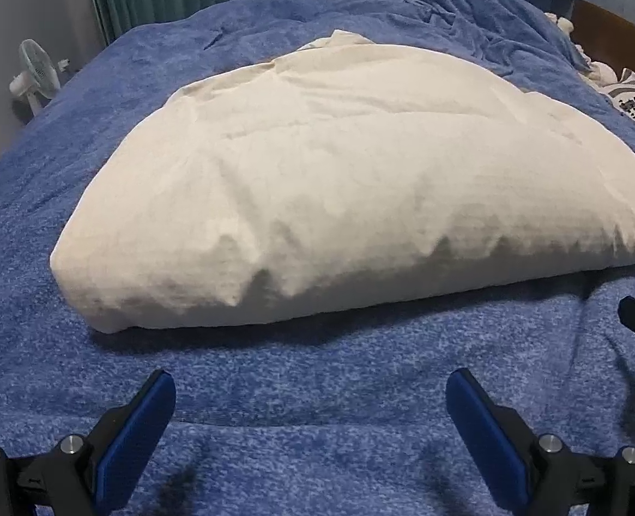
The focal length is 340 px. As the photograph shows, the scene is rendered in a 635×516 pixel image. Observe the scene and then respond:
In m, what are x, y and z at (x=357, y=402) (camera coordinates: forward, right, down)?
(0.164, 0.021, 0.075)

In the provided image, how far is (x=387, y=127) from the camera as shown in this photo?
0.193 m

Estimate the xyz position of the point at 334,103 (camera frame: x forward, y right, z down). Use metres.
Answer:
(0.228, 0.013, -0.114)

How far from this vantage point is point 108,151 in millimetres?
359

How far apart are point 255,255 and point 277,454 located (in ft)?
0.310

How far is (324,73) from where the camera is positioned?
271mm

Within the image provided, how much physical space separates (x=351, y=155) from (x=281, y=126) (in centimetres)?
6.6

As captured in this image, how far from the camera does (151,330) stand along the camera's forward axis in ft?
0.612

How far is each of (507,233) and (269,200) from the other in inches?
5.22

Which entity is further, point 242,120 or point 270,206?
point 242,120

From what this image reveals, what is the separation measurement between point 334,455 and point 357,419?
0.027 metres

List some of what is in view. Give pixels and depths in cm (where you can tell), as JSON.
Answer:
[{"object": "blue fleece blanket", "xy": [295, 442], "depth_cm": 14.0}, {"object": "cream quilted cloth", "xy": [358, 181], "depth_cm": 17.1}, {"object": "small white fan", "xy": [34, 77]}]

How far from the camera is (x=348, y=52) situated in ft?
0.929

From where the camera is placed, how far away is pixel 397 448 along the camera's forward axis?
0.455 ft

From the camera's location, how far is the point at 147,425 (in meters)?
0.082

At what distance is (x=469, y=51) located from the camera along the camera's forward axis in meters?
0.675

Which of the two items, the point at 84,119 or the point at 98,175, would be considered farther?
the point at 84,119

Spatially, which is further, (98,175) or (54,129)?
(54,129)
